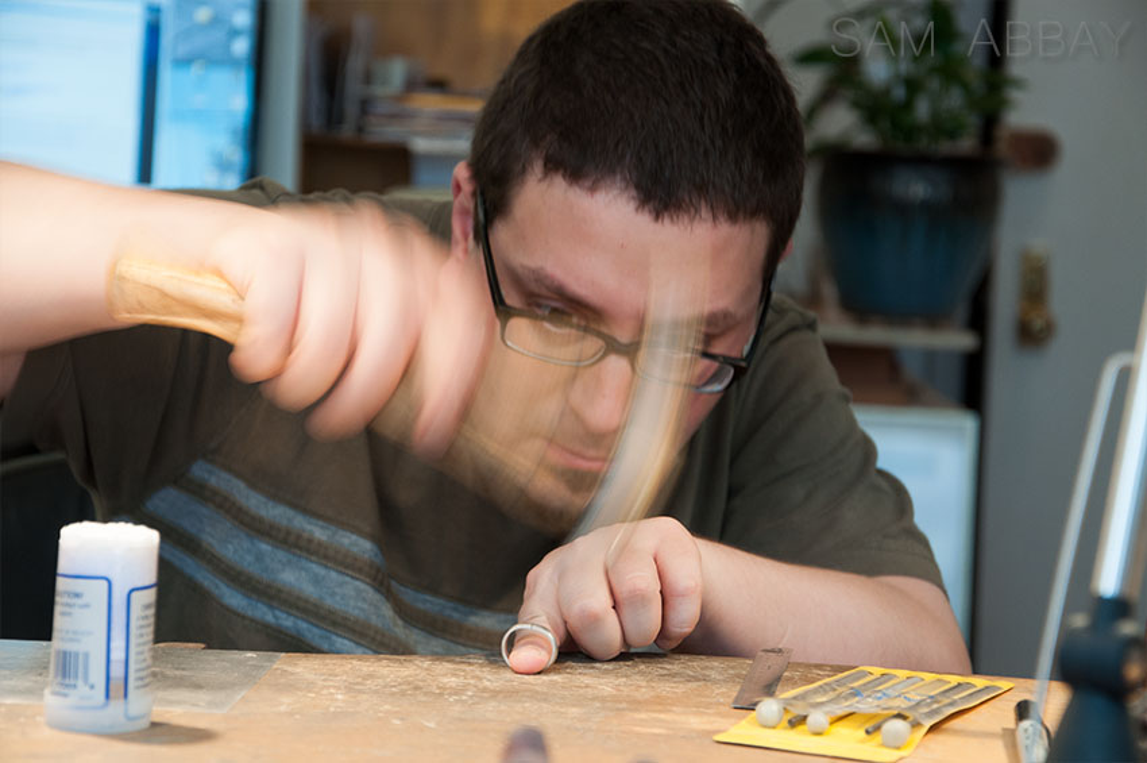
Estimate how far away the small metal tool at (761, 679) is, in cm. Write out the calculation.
Edges: (778, 647), (747, 710)
Actual size parallel to the image plane ≈ 3.0 cm
Size in pixels = √((778 - 747)² + (710 - 647)²) = 70 px
Focal length ≈ 3110 px
Depth = focal length · actual size / size in pixels = 3110 · 3.0 / 70 = 133.3 cm
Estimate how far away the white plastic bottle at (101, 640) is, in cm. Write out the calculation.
Edges: (108, 522), (97, 734)
Actual size parallel to the image plane ≈ 8.7 cm
Size in pixels = √((108 - 97)² + (734 - 522)²) = 212 px
Depth = focal length · actual size / size in pixels = 3110 · 8.7 / 212 = 127.6 cm
